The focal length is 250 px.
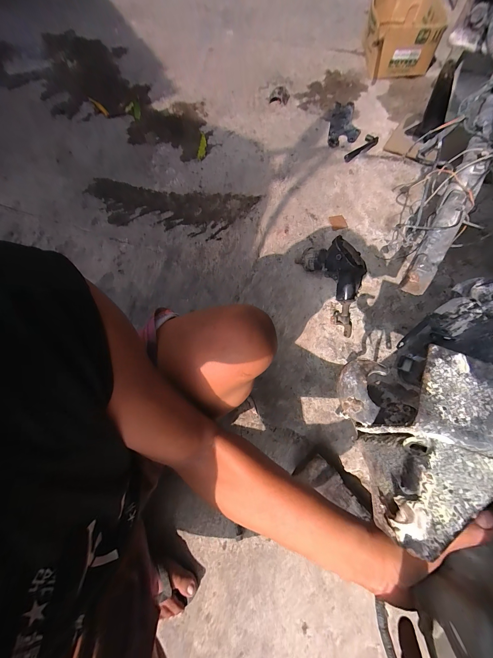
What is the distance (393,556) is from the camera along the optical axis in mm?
241

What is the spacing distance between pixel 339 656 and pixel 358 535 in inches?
19.24

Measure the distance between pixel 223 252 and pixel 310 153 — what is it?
1.698ft

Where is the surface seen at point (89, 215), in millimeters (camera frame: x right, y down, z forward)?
(-556, -399, 873)

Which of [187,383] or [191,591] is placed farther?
[191,591]

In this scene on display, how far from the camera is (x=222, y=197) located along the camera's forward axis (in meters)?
0.889

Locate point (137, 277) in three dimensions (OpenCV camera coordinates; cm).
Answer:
(-35.0, -16.4, 79.3)

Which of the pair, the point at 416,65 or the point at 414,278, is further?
the point at 416,65

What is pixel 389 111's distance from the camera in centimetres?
104.3

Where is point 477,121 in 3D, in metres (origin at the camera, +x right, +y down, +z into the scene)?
(0.418, -0.375, 0.446)

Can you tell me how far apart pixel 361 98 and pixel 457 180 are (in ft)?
3.307

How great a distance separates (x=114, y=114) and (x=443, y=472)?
146.7cm

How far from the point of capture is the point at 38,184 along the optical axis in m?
0.954

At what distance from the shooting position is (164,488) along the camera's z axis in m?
0.574

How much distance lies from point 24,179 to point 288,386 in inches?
49.71

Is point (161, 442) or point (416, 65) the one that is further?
point (416, 65)

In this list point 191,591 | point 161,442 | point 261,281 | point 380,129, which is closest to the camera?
point 161,442

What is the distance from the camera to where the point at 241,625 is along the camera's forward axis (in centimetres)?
50.6

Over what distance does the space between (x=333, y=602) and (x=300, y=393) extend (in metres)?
0.421

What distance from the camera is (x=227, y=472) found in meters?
0.311

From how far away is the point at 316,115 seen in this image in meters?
1.052

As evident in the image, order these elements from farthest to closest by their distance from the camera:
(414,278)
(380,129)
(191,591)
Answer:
(380,129), (191,591), (414,278)

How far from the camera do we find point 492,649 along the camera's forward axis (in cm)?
17.9
